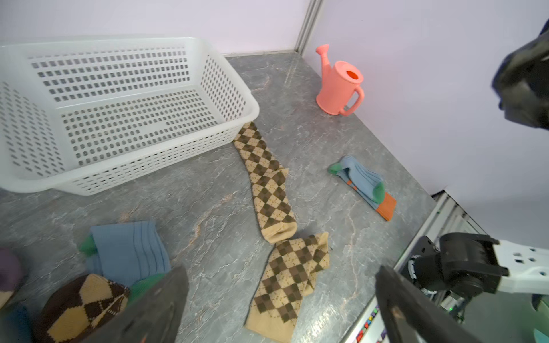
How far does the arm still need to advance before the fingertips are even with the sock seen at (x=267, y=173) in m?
The fingertips would come level with the sock seen at (x=267, y=173) after a forward move of 0.311m.
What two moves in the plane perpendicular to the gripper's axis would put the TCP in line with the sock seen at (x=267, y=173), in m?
The in-plane displacement from the gripper axis to the sock seen at (x=267, y=173) amounts to 0.020m left and 0.111m down.
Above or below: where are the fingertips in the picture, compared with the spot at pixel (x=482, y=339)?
The fingertips appear above the spot at pixel (x=482, y=339) in the picture.
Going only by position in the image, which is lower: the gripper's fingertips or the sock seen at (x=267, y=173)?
In the image, the gripper's fingertips appear lower than the sock seen at (x=267, y=173).
